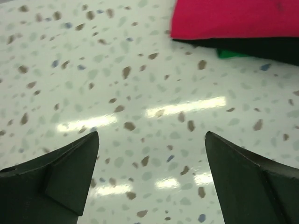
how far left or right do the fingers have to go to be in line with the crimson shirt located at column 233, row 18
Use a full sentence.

Laterally, the crimson shirt located at column 233, row 18 lies away from the gripper tips by 115 millimetres right.

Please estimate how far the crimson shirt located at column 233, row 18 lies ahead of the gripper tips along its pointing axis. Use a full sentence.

The approach depth from the fingertips to the crimson shirt located at column 233, row 18 is about 188 millimetres.

